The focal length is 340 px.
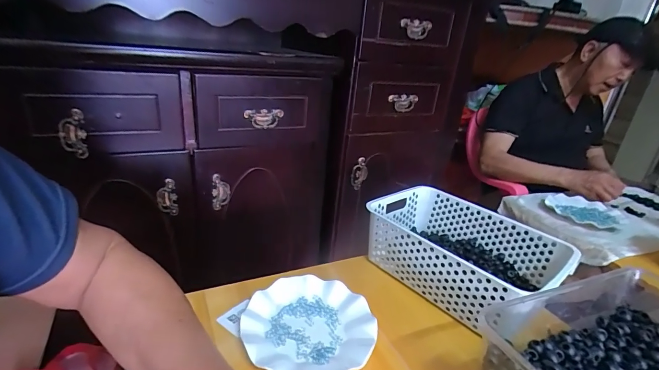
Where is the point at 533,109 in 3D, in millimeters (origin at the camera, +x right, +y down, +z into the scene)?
(673, -251, 1131)

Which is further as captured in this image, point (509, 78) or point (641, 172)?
point (641, 172)

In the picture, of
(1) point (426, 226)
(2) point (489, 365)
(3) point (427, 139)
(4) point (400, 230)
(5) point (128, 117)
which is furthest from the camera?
(3) point (427, 139)

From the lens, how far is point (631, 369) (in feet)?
1.310

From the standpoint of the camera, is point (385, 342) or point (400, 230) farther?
point (400, 230)

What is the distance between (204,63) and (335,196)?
436mm

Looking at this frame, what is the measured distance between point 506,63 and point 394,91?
1.878ft

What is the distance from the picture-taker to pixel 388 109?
0.865m

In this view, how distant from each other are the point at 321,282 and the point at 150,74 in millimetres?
493

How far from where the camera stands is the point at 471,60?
0.923m

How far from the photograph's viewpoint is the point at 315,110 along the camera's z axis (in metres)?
0.804

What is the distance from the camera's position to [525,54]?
1.142 m

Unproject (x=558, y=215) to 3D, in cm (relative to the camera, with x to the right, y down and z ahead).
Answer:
(59.8, 7.9, 89.4)

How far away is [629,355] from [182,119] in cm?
81.1

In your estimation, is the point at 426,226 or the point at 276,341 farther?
the point at 426,226

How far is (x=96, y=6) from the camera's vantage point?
54.7cm

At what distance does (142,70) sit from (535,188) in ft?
3.677

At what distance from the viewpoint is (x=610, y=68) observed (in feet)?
3.521

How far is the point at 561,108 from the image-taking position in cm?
114.7

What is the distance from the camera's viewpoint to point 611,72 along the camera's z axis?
42.50 inches

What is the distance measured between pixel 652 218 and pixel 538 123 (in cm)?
40.6

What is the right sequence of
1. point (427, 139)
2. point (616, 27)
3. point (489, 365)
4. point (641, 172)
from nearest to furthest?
point (489, 365) < point (427, 139) < point (616, 27) < point (641, 172)

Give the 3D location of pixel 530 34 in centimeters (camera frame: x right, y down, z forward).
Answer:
(75.8, -56.8, 129.7)
